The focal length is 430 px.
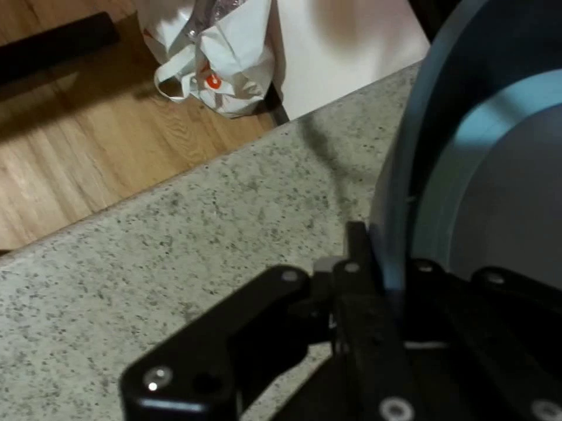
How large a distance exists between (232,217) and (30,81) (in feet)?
3.290

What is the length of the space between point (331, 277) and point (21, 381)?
0.348 m

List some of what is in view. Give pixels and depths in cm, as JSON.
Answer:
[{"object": "white bag", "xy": [231, 65], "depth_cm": 88.4}]

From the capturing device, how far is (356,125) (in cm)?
43.6

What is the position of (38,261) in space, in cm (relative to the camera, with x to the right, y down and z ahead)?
(-20.1, 4.3, 36.2)

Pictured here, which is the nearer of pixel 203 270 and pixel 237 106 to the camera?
pixel 203 270

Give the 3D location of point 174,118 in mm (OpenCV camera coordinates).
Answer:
(-301, -259, 1223)

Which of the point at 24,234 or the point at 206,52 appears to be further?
the point at 24,234

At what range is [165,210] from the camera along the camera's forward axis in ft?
1.271

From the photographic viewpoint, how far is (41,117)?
113.8cm

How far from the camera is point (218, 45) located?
2.856 ft

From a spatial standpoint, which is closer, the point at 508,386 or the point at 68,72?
the point at 508,386

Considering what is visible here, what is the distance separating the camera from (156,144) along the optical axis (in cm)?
121.1

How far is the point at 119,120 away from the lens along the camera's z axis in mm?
1186

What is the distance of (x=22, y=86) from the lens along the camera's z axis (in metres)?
1.125

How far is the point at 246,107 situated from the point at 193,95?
0.620 feet

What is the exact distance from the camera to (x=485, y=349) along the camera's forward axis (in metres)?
0.087

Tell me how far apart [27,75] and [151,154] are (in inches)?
13.39
